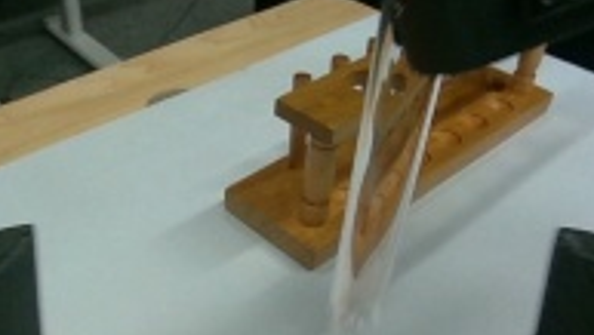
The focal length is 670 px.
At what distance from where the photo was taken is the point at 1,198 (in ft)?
1.214

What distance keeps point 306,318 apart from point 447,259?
0.088 m

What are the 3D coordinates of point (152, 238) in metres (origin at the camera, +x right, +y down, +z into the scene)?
(-0.078, 0.038, 0.353)

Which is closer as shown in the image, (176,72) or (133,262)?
(133,262)

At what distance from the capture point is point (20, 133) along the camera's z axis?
1.508 feet

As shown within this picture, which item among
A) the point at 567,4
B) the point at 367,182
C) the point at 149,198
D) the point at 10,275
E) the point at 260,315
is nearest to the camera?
the point at 10,275

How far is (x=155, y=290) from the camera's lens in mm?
323

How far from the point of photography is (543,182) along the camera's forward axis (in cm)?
42.1

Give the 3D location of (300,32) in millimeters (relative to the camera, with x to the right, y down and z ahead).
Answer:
(1, -119, 615)

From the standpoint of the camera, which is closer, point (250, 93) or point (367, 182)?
point (367, 182)

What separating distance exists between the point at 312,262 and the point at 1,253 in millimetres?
263

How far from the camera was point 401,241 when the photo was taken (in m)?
0.367

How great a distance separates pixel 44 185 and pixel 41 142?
0.081 meters

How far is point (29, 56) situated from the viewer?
5.972 feet

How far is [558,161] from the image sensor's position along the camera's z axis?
441 millimetres

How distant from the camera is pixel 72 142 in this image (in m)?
0.421

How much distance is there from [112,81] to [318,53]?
0.163m

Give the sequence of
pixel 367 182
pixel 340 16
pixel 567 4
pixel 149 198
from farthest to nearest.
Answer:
pixel 340 16 > pixel 149 198 > pixel 367 182 > pixel 567 4

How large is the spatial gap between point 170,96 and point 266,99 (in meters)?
0.082

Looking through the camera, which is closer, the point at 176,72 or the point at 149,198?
the point at 149,198

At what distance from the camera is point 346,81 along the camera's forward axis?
0.329 m

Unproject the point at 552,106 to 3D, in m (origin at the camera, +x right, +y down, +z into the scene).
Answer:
(0.178, -0.041, 0.497)

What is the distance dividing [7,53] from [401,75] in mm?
1903
